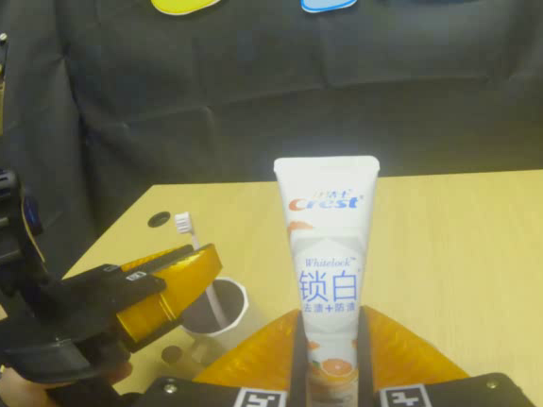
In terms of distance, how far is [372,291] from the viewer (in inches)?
13.48

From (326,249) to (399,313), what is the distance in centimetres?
25.5

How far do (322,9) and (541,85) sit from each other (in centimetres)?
45.0

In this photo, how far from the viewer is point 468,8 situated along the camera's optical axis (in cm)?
33.3

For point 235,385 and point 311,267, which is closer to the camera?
point 235,385

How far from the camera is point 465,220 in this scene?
39.1 cm

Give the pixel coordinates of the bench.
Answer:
(526,278)

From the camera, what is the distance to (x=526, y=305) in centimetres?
23.2

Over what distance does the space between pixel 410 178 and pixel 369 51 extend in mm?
289

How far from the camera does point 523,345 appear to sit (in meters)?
0.195

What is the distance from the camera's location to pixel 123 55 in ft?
2.173

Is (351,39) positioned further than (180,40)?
No

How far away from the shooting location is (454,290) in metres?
0.297

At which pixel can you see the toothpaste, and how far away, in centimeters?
(328, 259), 11.3 centimeters

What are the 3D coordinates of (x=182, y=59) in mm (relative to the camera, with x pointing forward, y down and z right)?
(631, -377, -228)

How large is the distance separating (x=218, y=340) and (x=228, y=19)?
65.4 centimetres

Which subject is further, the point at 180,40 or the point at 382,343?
the point at 180,40

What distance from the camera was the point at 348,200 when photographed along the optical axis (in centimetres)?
10.6

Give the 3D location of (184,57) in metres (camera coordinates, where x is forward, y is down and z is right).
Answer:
(0.625, -0.382, -0.223)
